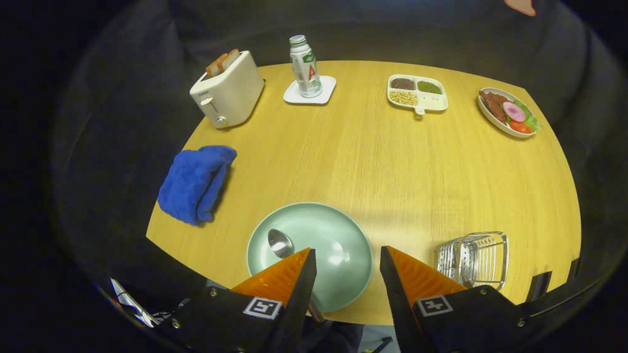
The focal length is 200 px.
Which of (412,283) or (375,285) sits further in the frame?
(375,285)

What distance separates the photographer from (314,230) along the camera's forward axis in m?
0.325

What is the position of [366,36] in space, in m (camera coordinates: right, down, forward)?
(0.139, -0.503, 0.462)

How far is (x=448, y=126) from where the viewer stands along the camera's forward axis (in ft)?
1.219

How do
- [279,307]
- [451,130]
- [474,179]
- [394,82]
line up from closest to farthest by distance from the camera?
[279,307]
[474,179]
[451,130]
[394,82]

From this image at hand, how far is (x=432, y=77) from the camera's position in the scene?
47.2 cm

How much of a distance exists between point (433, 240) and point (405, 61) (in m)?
0.638

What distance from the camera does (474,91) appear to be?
406 millimetres

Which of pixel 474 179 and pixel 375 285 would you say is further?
pixel 474 179

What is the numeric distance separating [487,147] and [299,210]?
42.9 centimetres

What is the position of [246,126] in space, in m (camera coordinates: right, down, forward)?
(-0.186, -0.150, 0.505)

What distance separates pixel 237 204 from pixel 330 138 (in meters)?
0.255

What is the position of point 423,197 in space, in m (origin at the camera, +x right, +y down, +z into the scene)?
(0.190, 0.044, 0.312)

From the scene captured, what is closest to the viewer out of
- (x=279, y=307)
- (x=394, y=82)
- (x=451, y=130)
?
(x=279, y=307)

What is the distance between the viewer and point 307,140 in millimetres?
438

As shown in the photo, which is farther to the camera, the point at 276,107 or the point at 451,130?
the point at 276,107

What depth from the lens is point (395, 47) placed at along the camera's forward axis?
1.554 ft

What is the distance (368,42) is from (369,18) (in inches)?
4.20

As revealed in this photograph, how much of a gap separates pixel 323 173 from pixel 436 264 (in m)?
0.279

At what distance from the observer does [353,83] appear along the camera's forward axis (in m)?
0.522

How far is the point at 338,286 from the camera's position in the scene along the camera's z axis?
0.875 feet

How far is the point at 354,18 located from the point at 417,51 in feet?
0.796

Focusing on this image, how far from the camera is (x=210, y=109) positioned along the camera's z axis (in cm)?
42.9
